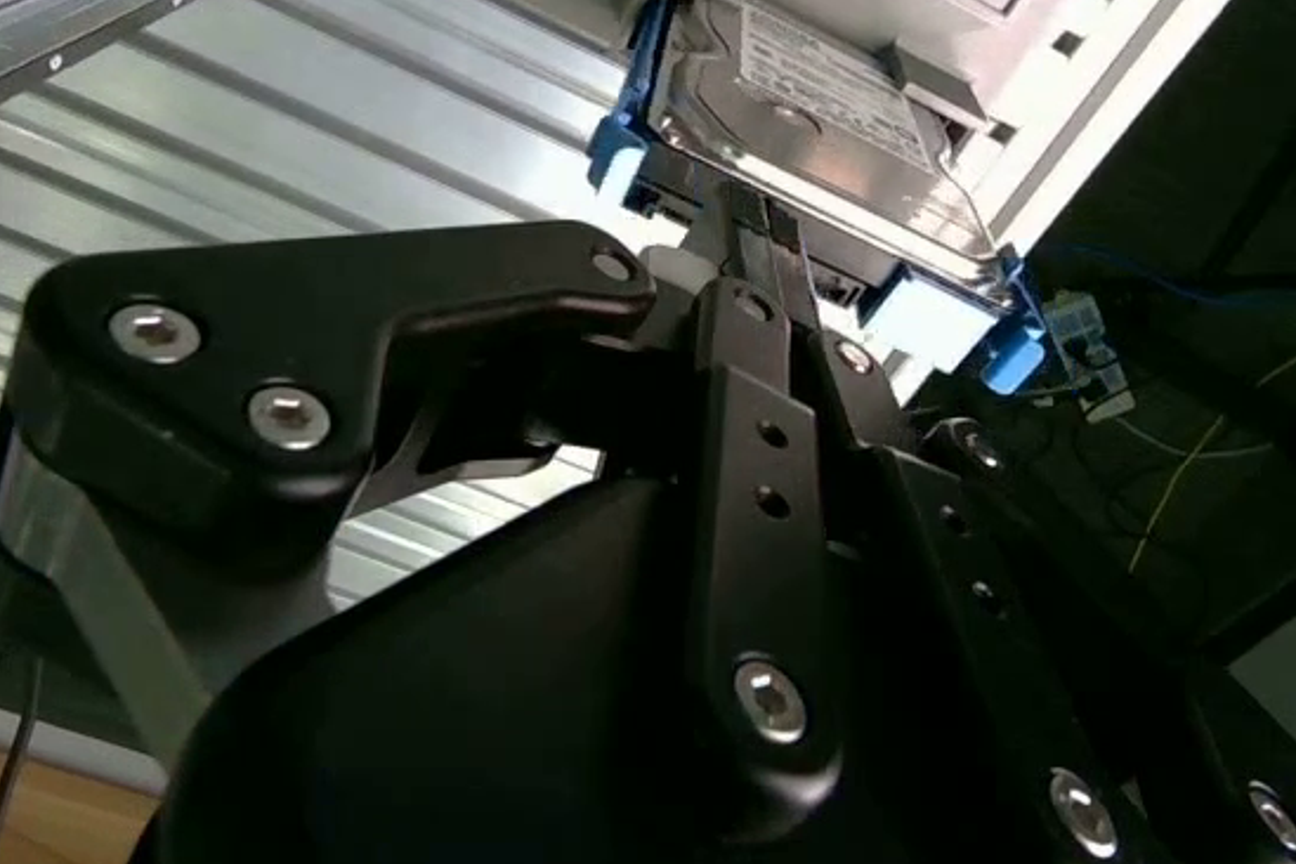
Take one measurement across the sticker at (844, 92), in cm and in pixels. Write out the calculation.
True span ≈ 6.1 cm
Opposite edges: (741, 40), (916, 128)
Span in pixels = sqrt((916 - 741)^2 + (128 - 40)^2) = 196 px
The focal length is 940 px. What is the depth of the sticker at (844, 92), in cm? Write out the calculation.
Depth = focal length * true span / span in pixels = 940 * 6.1 / 196 = 29.3 cm
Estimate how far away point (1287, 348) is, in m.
1.342
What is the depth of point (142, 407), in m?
0.066
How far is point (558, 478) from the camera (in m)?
0.476
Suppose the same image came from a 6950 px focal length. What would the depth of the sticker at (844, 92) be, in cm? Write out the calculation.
Depth = focal length * true span / span in pixels = 6950 * 6.1 / 196 = 216.3 cm
